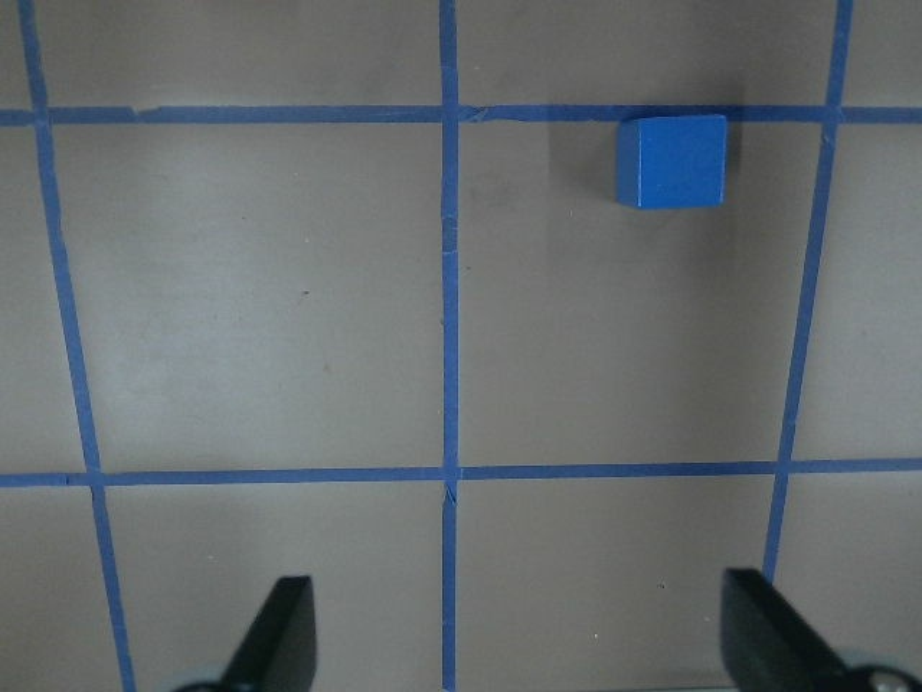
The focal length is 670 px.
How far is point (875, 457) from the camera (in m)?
0.481
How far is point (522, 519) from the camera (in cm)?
48.5
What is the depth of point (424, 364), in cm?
45.0
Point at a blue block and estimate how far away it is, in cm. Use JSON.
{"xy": [670, 157], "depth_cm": 37.2}
